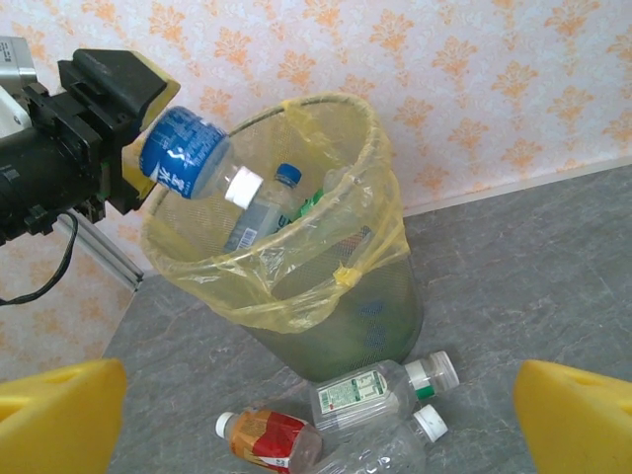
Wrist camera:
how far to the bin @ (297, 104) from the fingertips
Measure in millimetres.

approximately 415 millimetres

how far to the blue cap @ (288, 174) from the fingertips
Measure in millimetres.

approximately 429 millimetres

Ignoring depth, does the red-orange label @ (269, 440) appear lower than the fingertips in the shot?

yes

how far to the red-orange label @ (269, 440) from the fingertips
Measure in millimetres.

approximately 383 millimetres

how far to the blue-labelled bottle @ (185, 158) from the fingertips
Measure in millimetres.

approximately 234 millimetres

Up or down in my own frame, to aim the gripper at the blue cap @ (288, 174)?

down

